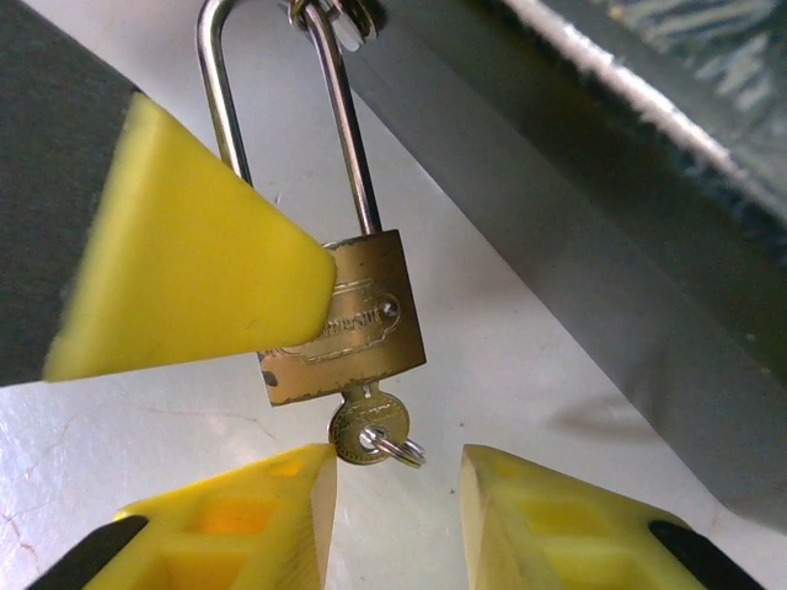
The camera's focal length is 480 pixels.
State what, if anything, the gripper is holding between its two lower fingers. The gripper isn't holding anything between its two lower fingers, which are open.
Which is the closer one to the gripper tips, the brass padlock located at x=351, y=314 or the small key located at x=363, y=423? small key
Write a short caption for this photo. A long-shackled brass padlock with a key in it hangs against a pale surface, seen past yellow gripper fingers.
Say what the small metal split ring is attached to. The head of the key
